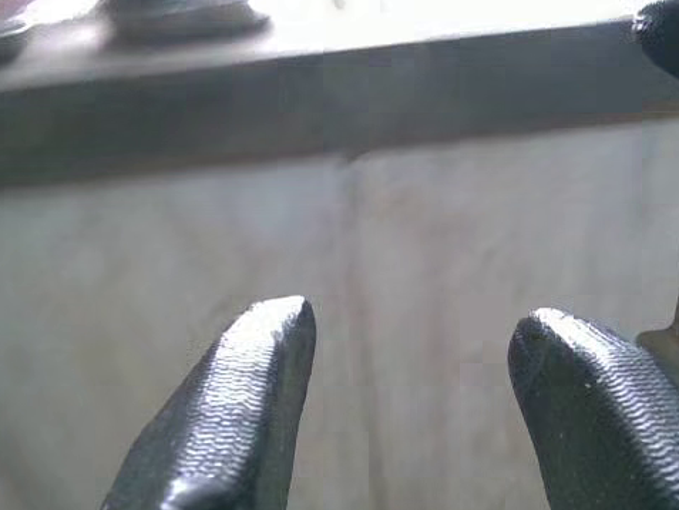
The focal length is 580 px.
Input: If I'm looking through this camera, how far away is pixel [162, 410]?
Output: 70 millimetres.
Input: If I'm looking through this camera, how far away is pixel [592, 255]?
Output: 534 millimetres.
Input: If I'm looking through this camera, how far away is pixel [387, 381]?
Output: 625 millimetres.
